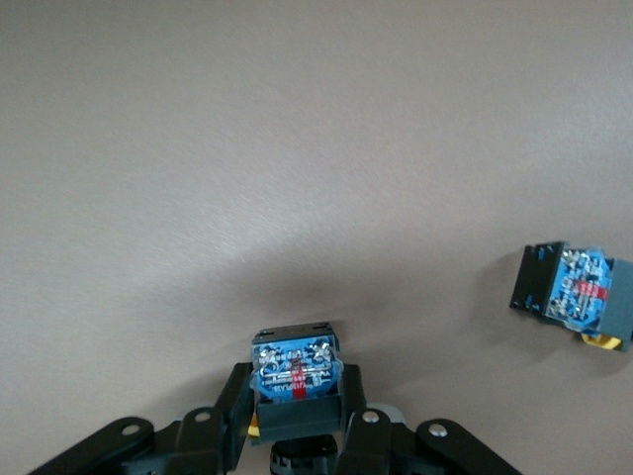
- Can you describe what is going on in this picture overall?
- Two similar small devices with clear blue sections, dark ends, and red and yellow details are seen against a plain pale grey surface. One is at the bottom between the black fingers of a gripper, and the other is by itself near the right edge.
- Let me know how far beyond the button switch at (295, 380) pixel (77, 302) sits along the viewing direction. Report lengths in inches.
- 1.0 inches
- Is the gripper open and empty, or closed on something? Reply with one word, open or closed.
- Closed
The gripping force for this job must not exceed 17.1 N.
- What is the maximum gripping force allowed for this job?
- 17.1 N
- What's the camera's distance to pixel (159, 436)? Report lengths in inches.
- 4.5 inches
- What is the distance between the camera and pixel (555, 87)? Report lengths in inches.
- 7.7 inches
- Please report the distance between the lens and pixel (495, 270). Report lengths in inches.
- 7.4 inches
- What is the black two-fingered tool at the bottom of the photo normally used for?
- It is used for grasping and holding objects so they can be moved.
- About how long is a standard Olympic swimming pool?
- A standard Olympic swimming pool is 50 metres long.
